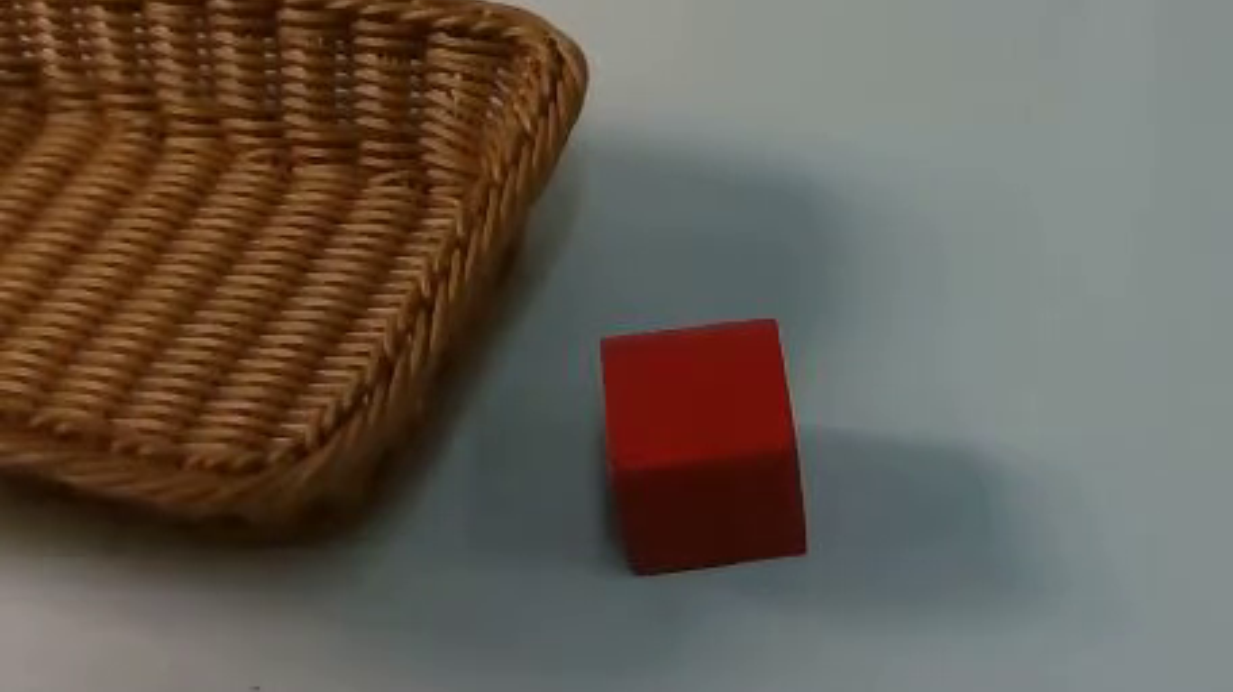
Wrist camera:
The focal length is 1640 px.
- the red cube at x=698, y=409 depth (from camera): 434 millimetres
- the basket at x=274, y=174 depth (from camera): 552 millimetres
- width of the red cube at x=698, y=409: 48 millimetres
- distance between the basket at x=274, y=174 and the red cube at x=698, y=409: 209 millimetres
